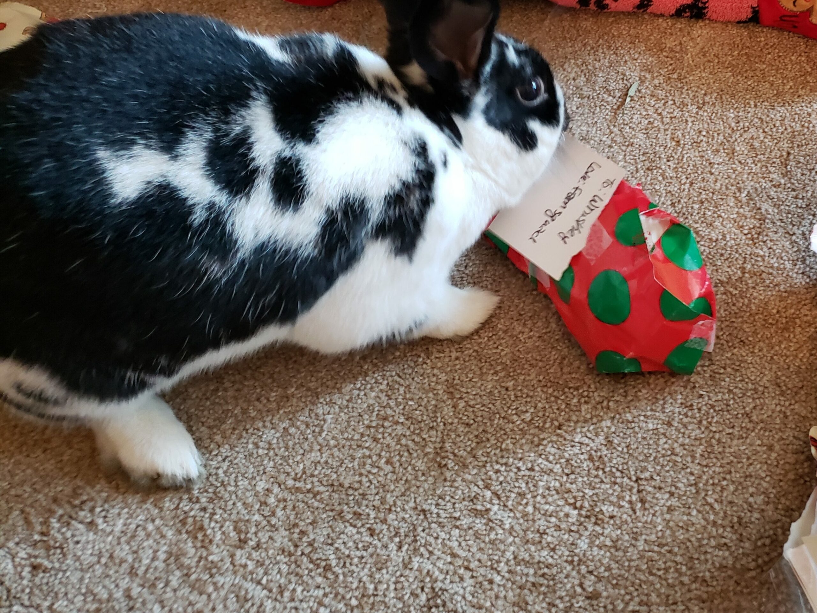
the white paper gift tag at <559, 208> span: 8.8 cm.
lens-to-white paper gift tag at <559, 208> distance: 55.9 cm.
